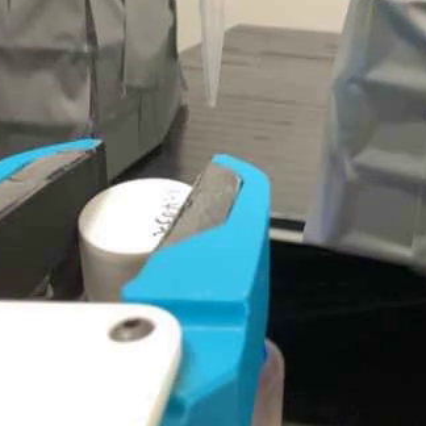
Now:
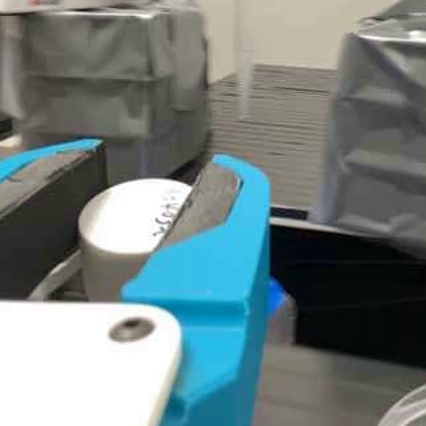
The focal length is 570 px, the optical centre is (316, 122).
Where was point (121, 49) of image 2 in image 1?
[51, 7]
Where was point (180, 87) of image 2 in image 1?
[138, 58]
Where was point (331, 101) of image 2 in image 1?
[334, 84]
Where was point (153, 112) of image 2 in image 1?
[95, 92]
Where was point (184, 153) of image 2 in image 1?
[145, 142]
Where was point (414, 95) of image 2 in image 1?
out of view
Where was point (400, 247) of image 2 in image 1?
[424, 275]
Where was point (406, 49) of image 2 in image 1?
out of view
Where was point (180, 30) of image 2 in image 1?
out of view
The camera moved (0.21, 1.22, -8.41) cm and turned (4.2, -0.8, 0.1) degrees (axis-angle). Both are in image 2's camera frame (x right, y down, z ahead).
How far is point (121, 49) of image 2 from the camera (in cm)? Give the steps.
Same point in image 1: (51, 7)
Lens distortion: small
Corrected for the turn = (51, 7) rotated by (-4.2, 0.8, -0.1) degrees = (64, 51)
Shift in x = 64 − 121 = -57 px
Pixels from centre = 64 − 316 = -252 px
Depth = (focal length × move right − pixels from centre × move ahead) ÷ shift = (570 × 0.21 − (-252) × (-8.41)) ÷ (-57) = (119.7 − 2119.32) ÷ (-57) = -1999.62 ÷ (-57) = 35.1 cm
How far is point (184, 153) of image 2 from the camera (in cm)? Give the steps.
Same point in image 1: (145, 142)
Lens distortion: small
Corrected for the turn = (145, 142) rotated by (-4.2, 0.8, -0.1) degrees = (153, 184)
Shift in x = 153 − 184 = -31 px
Pixels from centre = 153 − 316 = -163 px
Depth = (focal length × move right − pixels from centre × move ahead) ÷ shift = (570 × 0.21 − (-163) × (-8.41)) ÷ (-31) = (119.7 − 1370.83) ÷ (-31) = -1251.13 ÷ (-31) = 40.4 cm
